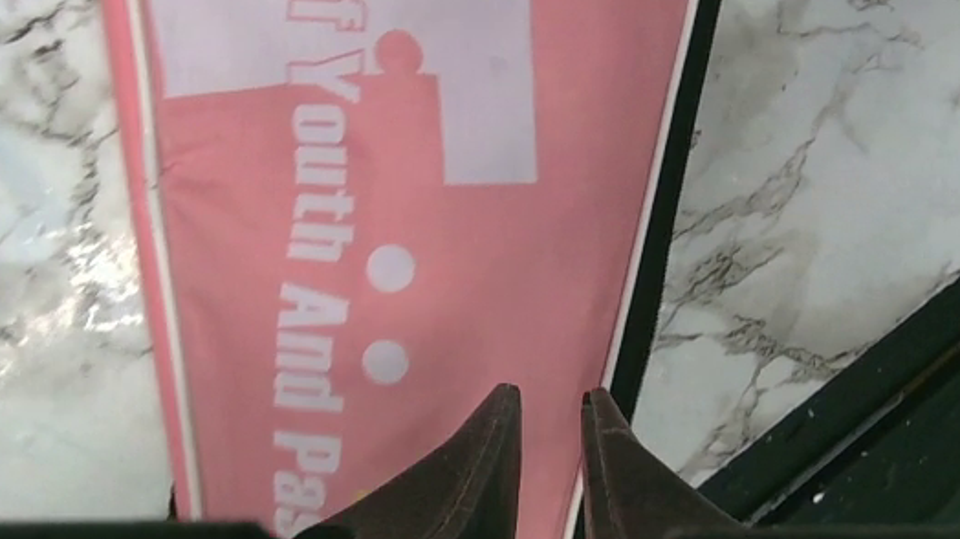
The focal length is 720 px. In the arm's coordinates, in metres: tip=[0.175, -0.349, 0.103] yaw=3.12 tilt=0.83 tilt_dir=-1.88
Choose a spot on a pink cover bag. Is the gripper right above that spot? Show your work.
Pink cover bag: at (407, 81)
Where the gripper would land: (501, 362)
Gap right in the picture ≈ -0.025 m
Gap up in the picture ≈ 0.073 m
Picture right, in the arm's axes = (cos(yaw), sin(yaw)) = (cos(3.12), sin(3.12)) = (-1.000, 0.022)
Picture up, in the arm's axes = (-sin(yaw), cos(yaw)) = (-0.022, -1.000)
Move = gap right × picture right + gap up × picture up = -0.025 × (-1.000, 0.022) + 0.073 × (-0.022, -1.000) = (0.023, -0.074) m
Target = tip + move = (0.175, -0.349) + (0.023, -0.074) = (0.198, -0.423) m
Length of the move = √(0.023² + (-0.074)²) = 0.077 m
Lined up (within 0.02 m)? 0.077 ≥ 0.02, so no
